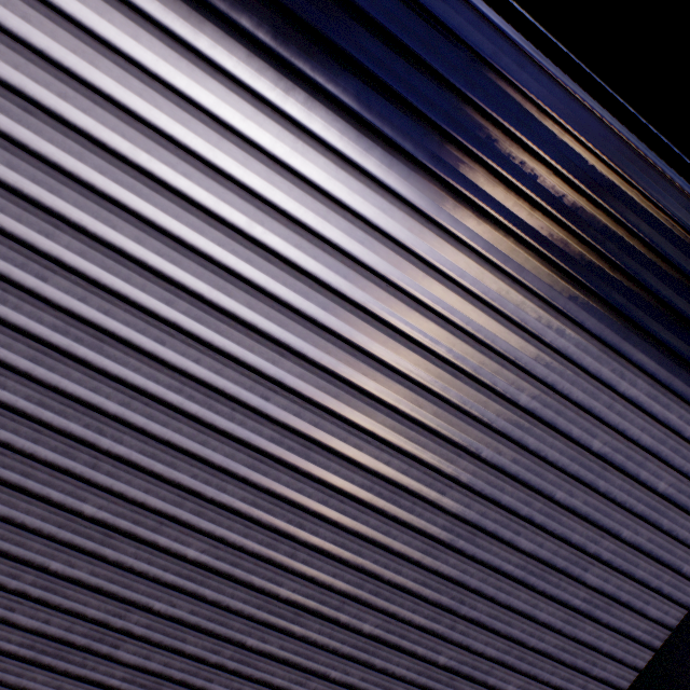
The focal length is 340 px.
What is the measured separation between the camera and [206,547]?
139cm

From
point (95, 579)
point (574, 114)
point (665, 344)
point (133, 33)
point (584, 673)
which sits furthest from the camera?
point (584, 673)

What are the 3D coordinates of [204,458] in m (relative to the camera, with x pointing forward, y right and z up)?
(1.33, -0.54, -0.44)

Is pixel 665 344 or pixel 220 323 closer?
pixel 220 323

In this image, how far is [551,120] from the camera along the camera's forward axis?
4.12 feet

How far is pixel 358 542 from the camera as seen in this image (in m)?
1.46

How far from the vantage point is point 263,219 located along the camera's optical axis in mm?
1205

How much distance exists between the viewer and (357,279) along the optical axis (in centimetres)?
128

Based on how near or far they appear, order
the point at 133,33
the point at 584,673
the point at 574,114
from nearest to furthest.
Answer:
the point at 133,33, the point at 574,114, the point at 584,673

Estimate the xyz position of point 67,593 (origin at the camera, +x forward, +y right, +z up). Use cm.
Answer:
(136, -109, -98)

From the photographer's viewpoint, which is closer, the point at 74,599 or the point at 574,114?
the point at 574,114

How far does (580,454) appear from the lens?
4.96 ft

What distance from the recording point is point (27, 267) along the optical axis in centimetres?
115

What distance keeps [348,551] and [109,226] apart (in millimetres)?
1539

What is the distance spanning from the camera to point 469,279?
1.32m

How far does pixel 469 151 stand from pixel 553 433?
1.19 m

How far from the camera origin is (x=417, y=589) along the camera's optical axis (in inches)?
60.6

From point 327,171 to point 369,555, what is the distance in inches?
60.7

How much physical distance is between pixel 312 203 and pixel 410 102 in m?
0.48

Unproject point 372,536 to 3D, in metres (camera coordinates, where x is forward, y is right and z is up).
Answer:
(1.47, 0.12, -0.81)

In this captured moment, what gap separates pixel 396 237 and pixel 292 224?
38cm

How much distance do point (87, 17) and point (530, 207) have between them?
1.58m
